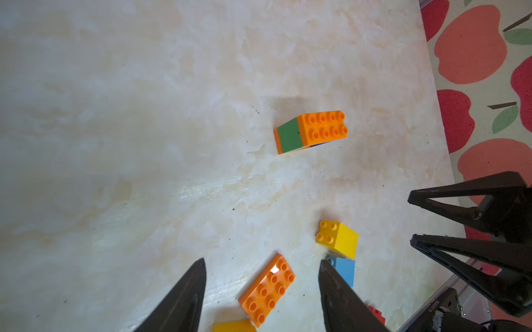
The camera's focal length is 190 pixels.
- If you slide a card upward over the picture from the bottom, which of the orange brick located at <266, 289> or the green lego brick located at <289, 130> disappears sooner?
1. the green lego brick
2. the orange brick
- 2. the orange brick
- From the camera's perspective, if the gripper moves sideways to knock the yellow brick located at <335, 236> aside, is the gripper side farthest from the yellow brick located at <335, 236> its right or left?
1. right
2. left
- 2. left
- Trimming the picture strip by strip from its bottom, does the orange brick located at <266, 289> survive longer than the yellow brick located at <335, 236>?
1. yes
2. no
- 2. no
